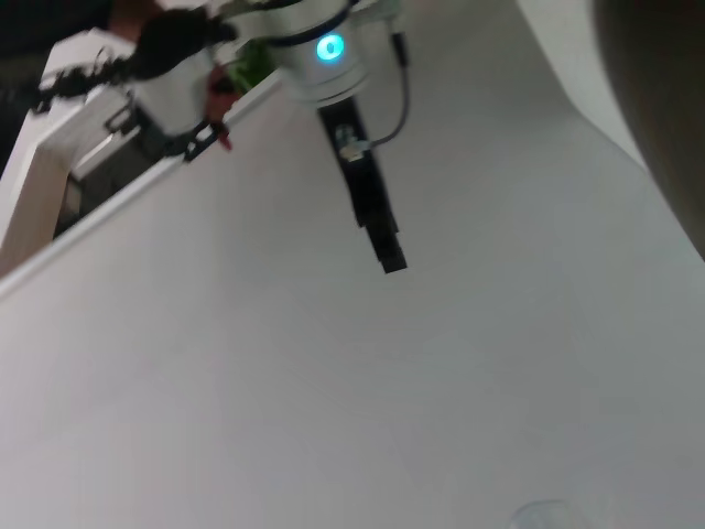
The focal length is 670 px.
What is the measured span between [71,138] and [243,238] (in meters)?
0.712

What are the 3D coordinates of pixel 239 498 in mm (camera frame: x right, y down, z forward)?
(-98, 214, 625)

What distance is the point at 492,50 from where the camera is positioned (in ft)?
2.620

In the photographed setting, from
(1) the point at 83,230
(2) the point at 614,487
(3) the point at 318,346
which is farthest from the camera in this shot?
(1) the point at 83,230

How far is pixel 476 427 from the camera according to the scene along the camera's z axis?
0.561 meters

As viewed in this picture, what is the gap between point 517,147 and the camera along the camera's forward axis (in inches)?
27.70

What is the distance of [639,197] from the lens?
60.7 centimetres

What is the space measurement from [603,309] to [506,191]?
6.59 inches

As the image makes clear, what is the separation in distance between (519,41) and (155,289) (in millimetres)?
534

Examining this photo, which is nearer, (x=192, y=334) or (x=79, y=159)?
(x=192, y=334)

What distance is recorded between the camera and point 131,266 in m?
0.910

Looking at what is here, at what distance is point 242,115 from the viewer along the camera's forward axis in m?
0.979

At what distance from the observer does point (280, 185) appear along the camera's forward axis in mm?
849

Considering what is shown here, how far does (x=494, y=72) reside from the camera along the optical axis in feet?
2.555

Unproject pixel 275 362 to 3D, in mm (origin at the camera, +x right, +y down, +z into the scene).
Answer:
(-72, 98, 696)

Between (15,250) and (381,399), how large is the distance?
863mm

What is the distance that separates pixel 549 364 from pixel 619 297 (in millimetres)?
82

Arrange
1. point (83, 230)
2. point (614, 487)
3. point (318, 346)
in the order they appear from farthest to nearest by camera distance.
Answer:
point (83, 230) → point (318, 346) → point (614, 487)

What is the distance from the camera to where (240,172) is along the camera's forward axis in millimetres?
905

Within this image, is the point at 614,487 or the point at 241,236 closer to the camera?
the point at 614,487

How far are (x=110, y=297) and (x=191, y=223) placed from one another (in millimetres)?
144

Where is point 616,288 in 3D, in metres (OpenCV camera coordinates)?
(0.229, 0.018, 0.571)
